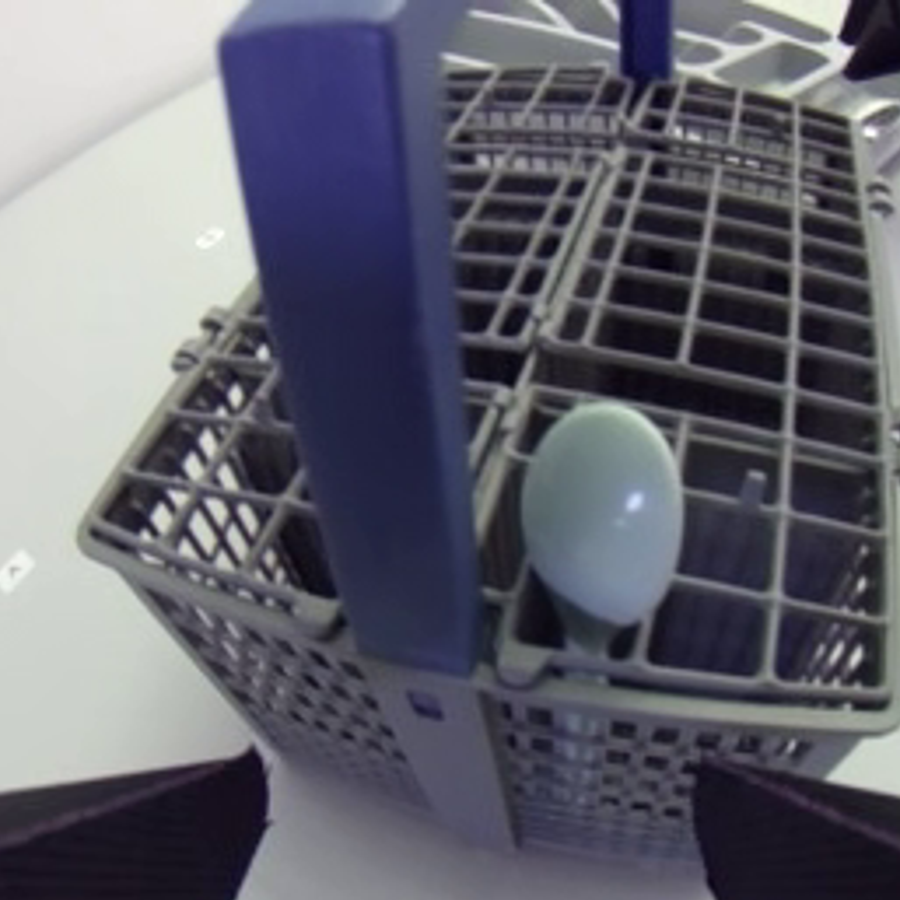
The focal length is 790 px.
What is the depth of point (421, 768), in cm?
16.1
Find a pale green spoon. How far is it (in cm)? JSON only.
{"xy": [604, 509], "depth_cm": 10.4}
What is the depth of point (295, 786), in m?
0.231
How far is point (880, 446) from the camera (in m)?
0.134
